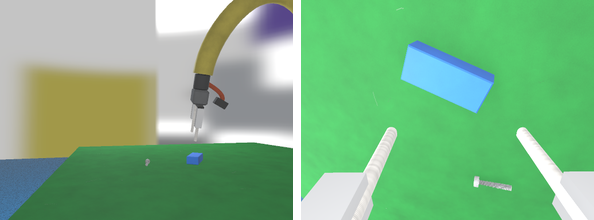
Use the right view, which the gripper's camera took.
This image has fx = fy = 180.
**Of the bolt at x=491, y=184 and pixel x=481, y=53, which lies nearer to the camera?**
pixel x=481, y=53

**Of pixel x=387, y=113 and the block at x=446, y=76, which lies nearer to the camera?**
block at x=446, y=76

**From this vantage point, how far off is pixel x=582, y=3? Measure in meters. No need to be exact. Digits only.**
0.14

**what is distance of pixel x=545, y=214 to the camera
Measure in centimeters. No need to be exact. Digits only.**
28

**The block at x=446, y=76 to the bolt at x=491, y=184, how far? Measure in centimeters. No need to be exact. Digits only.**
18

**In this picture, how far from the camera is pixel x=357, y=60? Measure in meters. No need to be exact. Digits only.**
0.22

